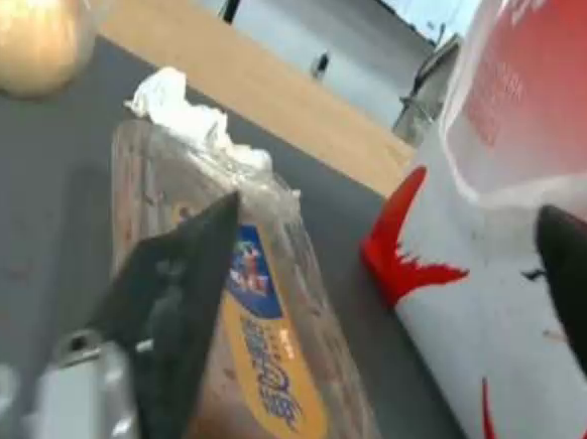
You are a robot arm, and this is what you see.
Input: How far from the camera would you say the spot at pixel (519, 239) is? Use cm.
Output: Roughly 24.9 centimetres.
Input: How far from the camera would you say the spot at pixel (375, 364) is? Use cm.
Output: Roughly 30.6 centimetres.
Input: How far from the camera would you say the spot at pixel (551, 162) is? Use cm.
Output: Roughly 23.1 centimetres.
Input: How far from the camera would you say the spot at pixel (340, 36) is? Use cm.
Output: Roughly 306.1 centimetres.
Input: How far from the camera would you say the spot at pixel (308, 110) is? Use cm.
Output: Roughly 63.3 centimetres.
Input: How far from the camera would you say the spot at pixel (90, 285) is? Use cm.
Output: Roughly 23.0 centimetres.
Input: Does the spot at pixel (370, 41) sit beyond the 100 centimetres mark from the camera?
Output: Yes.
